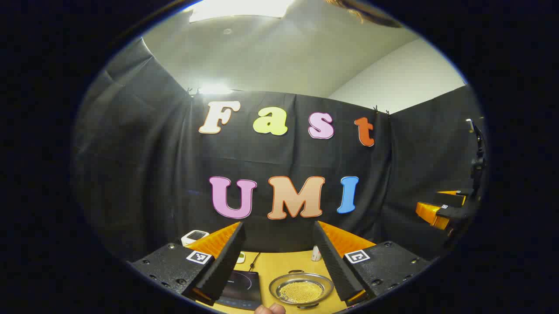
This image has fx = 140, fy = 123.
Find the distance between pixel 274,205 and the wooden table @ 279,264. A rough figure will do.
17 in
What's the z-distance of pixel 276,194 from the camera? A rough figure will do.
30 in
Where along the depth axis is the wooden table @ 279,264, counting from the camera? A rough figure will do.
24 in
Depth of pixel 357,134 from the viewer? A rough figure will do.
32 in
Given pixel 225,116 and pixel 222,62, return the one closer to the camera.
Pixel 225,116
